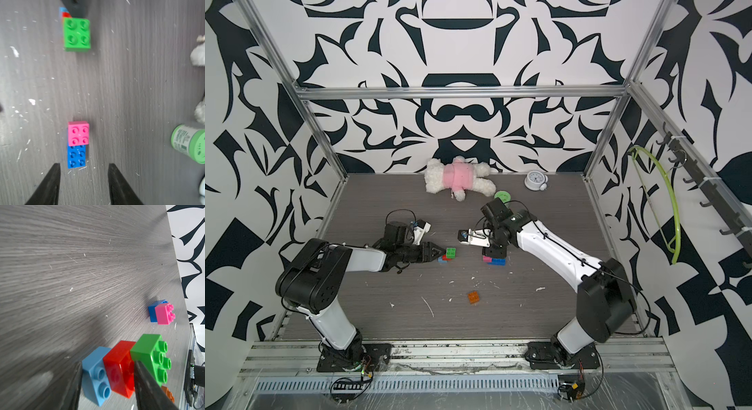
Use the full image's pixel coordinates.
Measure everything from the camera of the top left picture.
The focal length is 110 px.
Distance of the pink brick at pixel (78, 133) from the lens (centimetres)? I'd estimate 17.3 cm.
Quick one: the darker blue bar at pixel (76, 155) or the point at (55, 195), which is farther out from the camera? The darker blue bar at pixel (76, 155) lies farther out.
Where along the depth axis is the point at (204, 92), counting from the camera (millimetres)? Somewhere near 321 mm.
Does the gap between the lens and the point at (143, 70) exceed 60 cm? No
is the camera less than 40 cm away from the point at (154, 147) Yes
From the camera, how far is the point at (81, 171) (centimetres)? 21.9 cm.
